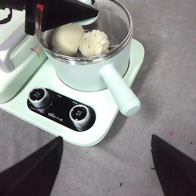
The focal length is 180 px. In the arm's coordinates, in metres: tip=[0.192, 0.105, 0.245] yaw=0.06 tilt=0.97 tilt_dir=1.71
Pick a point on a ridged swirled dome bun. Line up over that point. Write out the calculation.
Ridged swirled dome bun: pixel (93, 43)
Spot straight below the gripper: (120, 190)
Error right in the image ~ -0.034 m
Error up in the image ~ 0.214 m
Image right, in the arm's axes = (cos(yaw), sin(yaw)) = (cos(0.06), sin(0.06)) = (0.998, 0.060)
Image up, in the arm's axes = (-sin(yaw), cos(yaw)) = (-0.060, 0.998)
Move = error right * image right + error up * image up = -0.034 * (0.998, 0.060) + 0.214 * (-0.060, 0.998) = (-0.047, 0.212) m
Goal = tip + move = (0.192, 0.105) + (-0.047, 0.212) = (0.145, 0.317) m
Length of the move = sqrt((-0.047)**2 + 0.212**2) = 0.217 m
Lined up already (within 0.02 m)? 0.217 >= 0.02, so no
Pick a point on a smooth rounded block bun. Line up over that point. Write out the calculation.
Smooth rounded block bun: pixel (67, 37)
Spot straight below the gripper: (120, 190)
Error right in the image ~ -0.081 m
Error up in the image ~ 0.224 m
Image right, in the arm's axes = (cos(yaw), sin(yaw)) = (cos(0.06), sin(0.06)) = (0.998, 0.060)
Image up, in the arm's axes = (-sin(yaw), cos(yaw)) = (-0.060, 0.998)
Move = error right * image right + error up * image up = -0.081 * (0.998, 0.060) + 0.224 * (-0.060, 0.998) = (-0.094, 0.219) m
Goal = tip + move = (0.192, 0.105) + (-0.094, 0.219) = (0.098, 0.324) m
Length of the move = sqrt((-0.094)**2 + 0.219**2) = 0.238 m
Lined up already (within 0.02 m)? 0.238 >= 0.02, so no
